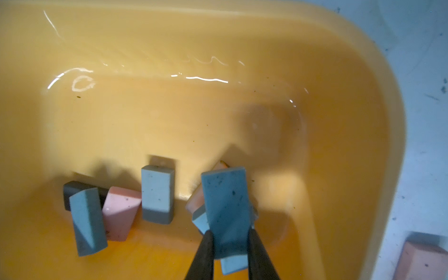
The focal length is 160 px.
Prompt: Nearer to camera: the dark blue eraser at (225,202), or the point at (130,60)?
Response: the dark blue eraser at (225,202)

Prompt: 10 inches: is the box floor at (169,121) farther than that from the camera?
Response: nope

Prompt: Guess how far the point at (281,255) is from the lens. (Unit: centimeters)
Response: 12.4 centimeters

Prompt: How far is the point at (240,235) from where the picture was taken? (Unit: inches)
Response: 3.4 inches

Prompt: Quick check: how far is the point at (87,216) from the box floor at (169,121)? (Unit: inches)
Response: 3.5 inches

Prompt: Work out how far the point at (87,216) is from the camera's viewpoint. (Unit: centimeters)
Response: 12.1 centimeters

